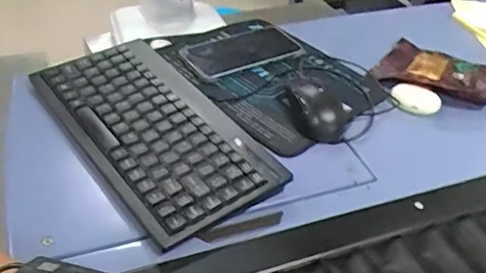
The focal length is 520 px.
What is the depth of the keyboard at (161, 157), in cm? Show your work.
Endpoints: (30, 74), (291, 177)
True span ~ 29.4 cm
Span in the image = sqrt((291 - 30)**2 + (177 - 74)**2) = 281 px
Depth = focal length * true span / span in the image = 520 * 29.4 / 281 = 54.4 cm
